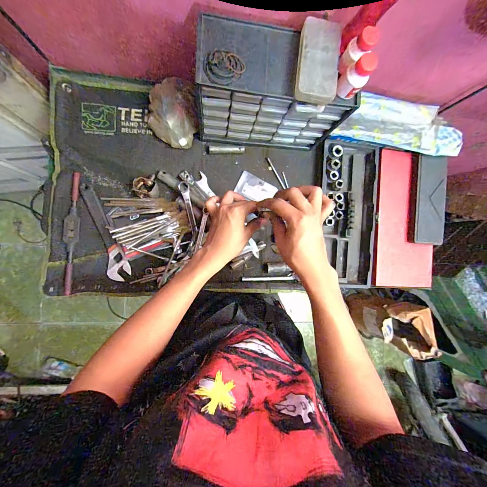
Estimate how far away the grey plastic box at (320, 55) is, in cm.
39.9
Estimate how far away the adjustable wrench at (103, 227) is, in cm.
54.7
